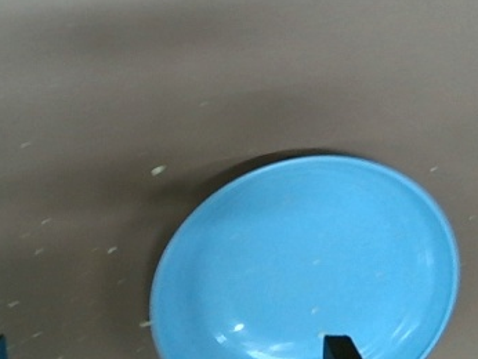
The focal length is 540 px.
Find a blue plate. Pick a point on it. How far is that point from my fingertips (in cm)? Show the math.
Where the fingertips would meet: pixel (167, 346), depth ≈ 16.4 cm
Blue plate: pixel (308, 283), depth ≈ 35.7 cm
Ahead = object depth - fingertip depth = 35.7 - 16.4 = 19.3 cm
Right of the fingertips ≈ 8.2 cm
Down from the fingertips ≈ 3.1 cm
Straight-line distance = sqrt(ahead^2 + right^2 + down^2) = sqrt(19.3^2 + 8.2^2 + 3.1^2) = 21.2 cm
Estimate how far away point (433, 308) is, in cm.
35.8
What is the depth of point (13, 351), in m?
0.360
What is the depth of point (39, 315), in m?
0.353
